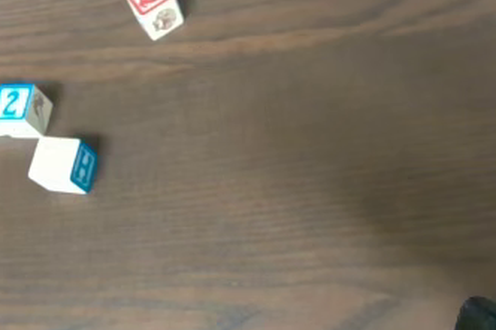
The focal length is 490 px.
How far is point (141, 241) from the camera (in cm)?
32.0
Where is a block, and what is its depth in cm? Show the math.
Position in the image: (62, 170)
Opposite edges: (33, 161), (95, 169)
Span in the image = √((95 - 33)² + (169 - 161)²) = 63 px
True span ≈ 4.1 cm
Depth = focal length × true span / span in the image = 490 × 4.1 / 63 = 31.9 cm
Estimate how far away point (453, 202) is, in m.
0.291
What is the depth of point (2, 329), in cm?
31.5
